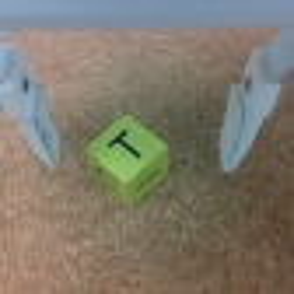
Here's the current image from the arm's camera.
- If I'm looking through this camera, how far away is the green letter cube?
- Roughly 8.2 inches.
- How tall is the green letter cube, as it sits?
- Roughly 1.4 inches.
